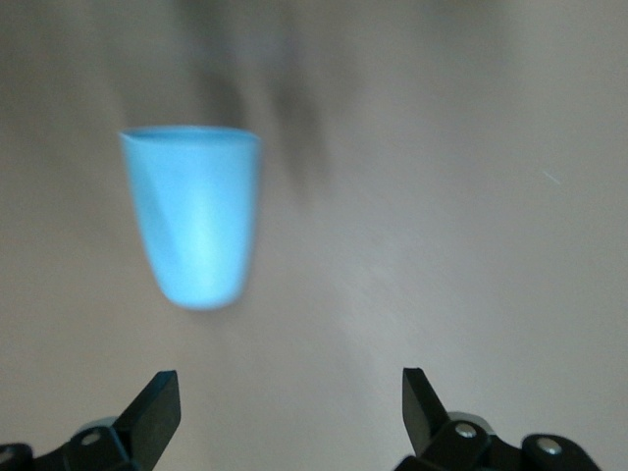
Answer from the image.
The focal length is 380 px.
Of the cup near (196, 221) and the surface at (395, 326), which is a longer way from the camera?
The surface at (395, 326)
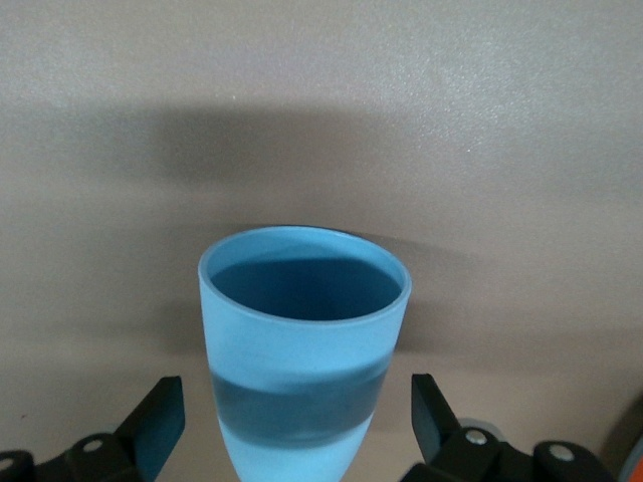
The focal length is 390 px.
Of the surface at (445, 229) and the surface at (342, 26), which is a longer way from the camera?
The surface at (445, 229)
